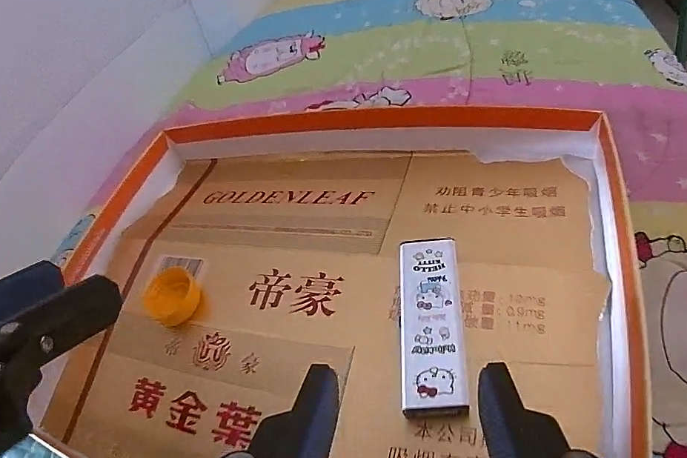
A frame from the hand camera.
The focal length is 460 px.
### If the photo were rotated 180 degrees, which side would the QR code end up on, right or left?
Right.

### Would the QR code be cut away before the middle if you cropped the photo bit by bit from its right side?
No.

